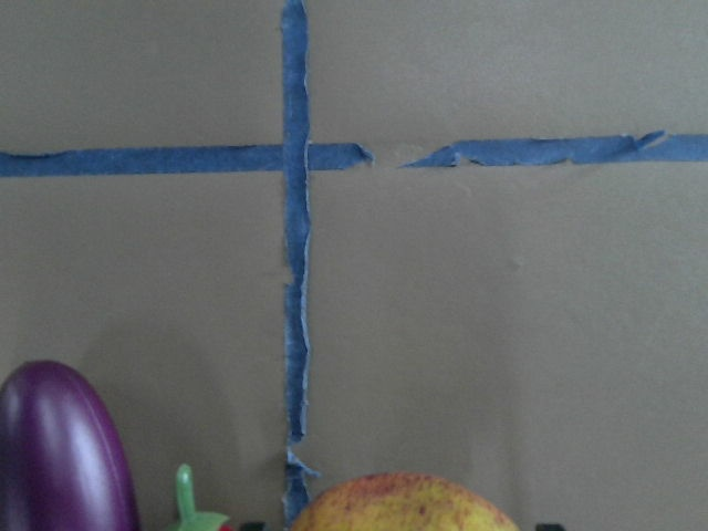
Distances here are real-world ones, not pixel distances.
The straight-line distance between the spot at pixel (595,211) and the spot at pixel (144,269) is 17 centimetres.
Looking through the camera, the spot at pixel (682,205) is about 19 centimetres away.
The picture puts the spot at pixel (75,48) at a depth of 20 centimetres.
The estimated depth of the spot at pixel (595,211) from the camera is 19 centimetres.
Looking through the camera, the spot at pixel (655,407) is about 18 centimetres away.
